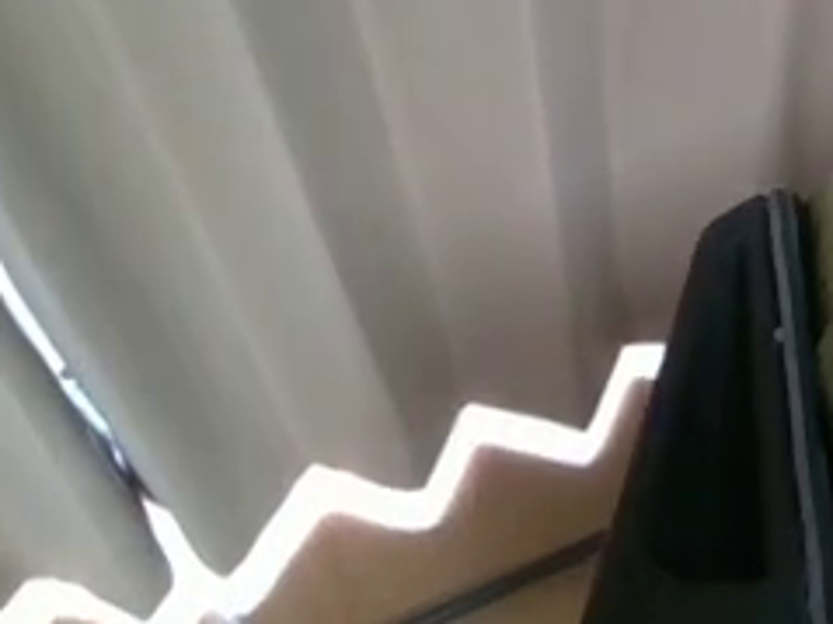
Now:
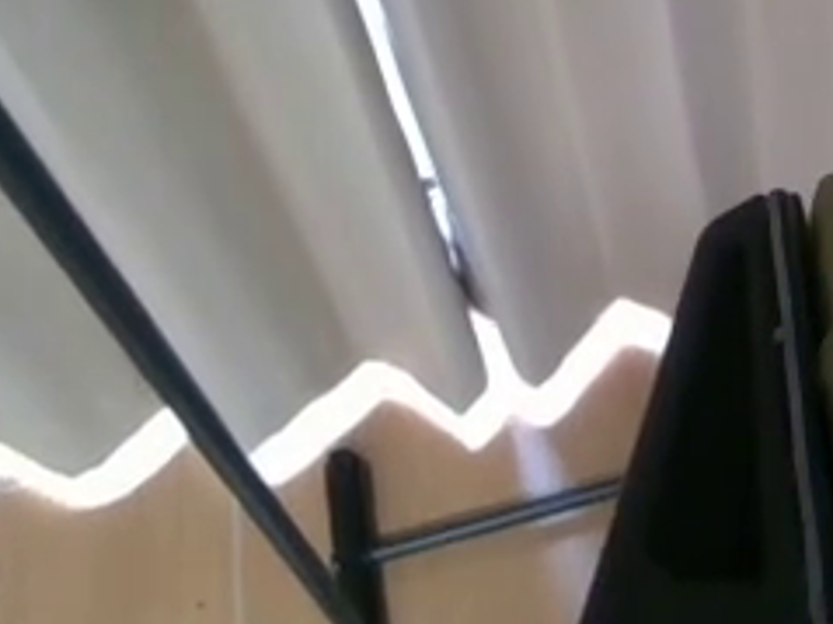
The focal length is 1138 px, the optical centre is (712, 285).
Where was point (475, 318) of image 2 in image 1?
[151, 512]
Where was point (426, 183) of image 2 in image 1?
[60, 375]
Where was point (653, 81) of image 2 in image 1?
[305, 258]
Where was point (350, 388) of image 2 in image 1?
[13, 614]
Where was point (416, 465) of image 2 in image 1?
out of view
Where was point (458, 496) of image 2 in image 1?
out of view
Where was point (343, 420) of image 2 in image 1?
out of view
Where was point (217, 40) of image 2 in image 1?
out of view
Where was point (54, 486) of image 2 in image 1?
out of view
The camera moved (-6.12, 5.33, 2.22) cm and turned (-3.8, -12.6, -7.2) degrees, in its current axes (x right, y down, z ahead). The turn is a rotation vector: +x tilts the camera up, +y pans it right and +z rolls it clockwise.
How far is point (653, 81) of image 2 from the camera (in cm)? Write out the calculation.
Match in image 1: (305, 258)
Lens distortion: small
Corrected for the turn = (305, 258) rotated by (3.8, 12.6, 7.2) degrees = (580, 152)
Parallax in x = 580 - 653 = -73 px
Pixels from centre = 580 - 712 = -132 px
Depth = (focal length × move right - pixels from centre × move ahead) / parallax = (1138 × (-6.12) - (-132) × 2.22) / (-73) = (-6964.56 - (-293.04)) / (-73) = -6671.52 / (-73) = 91.4 cm
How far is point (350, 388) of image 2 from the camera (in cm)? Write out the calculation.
Match in image 1: (13, 614)
Lens distortion: small
Corrected for the turn = (13, 614) rotated by (3.8, 12.6, 7.2) degrees = (301, 440)
Parallax in y = 440 - 388 = 52 px
Pixels from centre = 440 - 285 = 155 px
Depth = (focal length × move down - pixels from centre × move ahead) / parallax = (1138 × 5.33 - 155 × 2.22) / 52 = (6065.54 - 344.1) / 52 = 5721.44 / 52 = 110.0 cm
